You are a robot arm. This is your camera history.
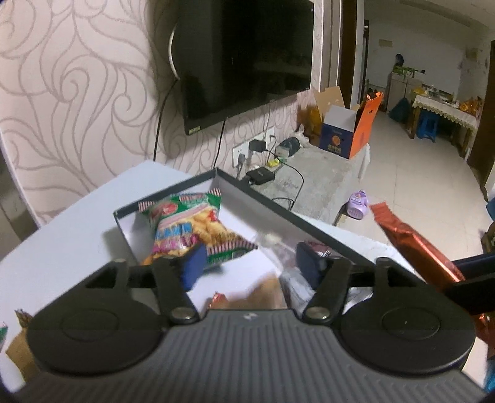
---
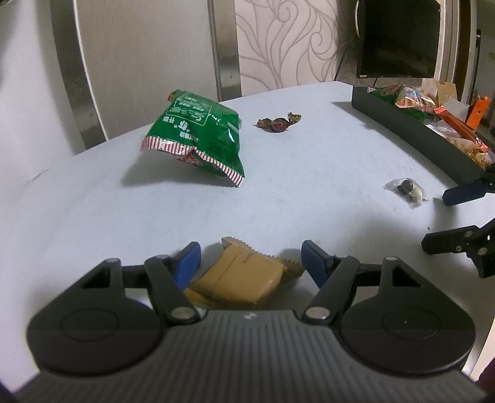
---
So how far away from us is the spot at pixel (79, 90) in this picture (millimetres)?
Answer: 327mm
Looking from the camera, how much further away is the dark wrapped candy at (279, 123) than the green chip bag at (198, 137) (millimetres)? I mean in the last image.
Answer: 102mm
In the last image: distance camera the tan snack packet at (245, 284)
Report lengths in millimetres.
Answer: 115mm
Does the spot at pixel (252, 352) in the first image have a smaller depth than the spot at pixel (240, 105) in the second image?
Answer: yes
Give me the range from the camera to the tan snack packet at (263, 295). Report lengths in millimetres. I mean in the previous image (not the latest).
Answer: 213mm
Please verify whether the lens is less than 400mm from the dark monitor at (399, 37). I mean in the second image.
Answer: no
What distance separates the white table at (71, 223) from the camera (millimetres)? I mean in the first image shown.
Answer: 292mm
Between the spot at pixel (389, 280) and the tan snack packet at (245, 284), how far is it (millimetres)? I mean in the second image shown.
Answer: 72mm
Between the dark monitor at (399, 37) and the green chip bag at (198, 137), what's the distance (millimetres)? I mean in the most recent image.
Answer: 992mm
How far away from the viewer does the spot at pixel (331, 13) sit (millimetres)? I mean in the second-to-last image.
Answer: 1232mm
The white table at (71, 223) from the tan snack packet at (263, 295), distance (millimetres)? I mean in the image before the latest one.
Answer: 323mm
